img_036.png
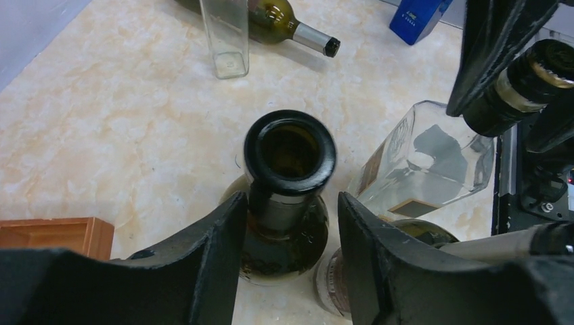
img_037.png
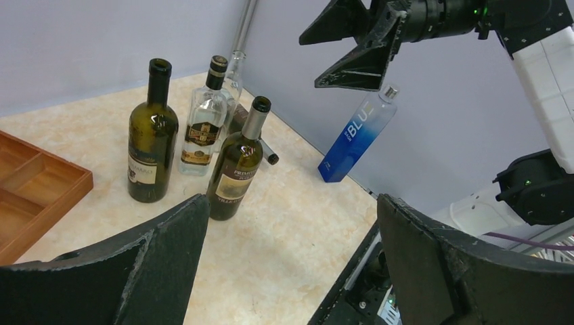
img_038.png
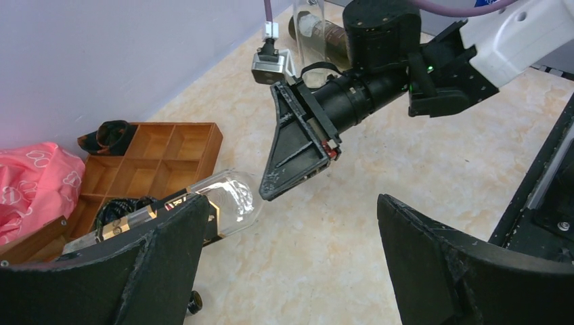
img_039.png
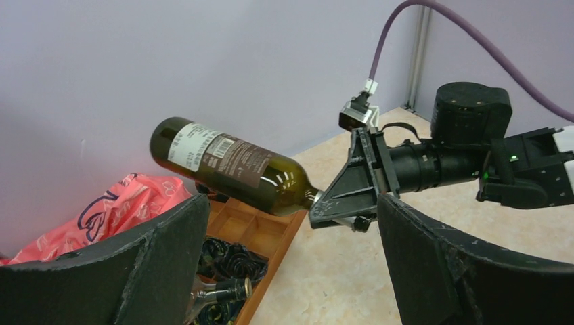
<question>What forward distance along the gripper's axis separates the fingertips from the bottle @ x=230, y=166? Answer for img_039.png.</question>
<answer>about 13.6 centimetres</answer>
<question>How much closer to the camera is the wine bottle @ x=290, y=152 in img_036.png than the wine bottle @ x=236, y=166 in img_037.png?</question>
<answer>39.0 centimetres</answer>
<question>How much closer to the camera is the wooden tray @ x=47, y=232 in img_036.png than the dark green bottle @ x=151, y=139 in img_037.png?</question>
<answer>13.3 centimetres</answer>
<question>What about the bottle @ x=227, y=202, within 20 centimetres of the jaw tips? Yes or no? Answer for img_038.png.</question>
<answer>yes</answer>
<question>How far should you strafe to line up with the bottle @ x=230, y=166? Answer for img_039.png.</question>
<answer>7.2 centimetres to the left</answer>
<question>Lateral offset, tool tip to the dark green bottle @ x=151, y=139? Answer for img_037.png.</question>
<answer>22.1 centimetres to the left</answer>
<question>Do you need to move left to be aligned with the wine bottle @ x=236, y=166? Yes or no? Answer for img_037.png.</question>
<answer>yes</answer>
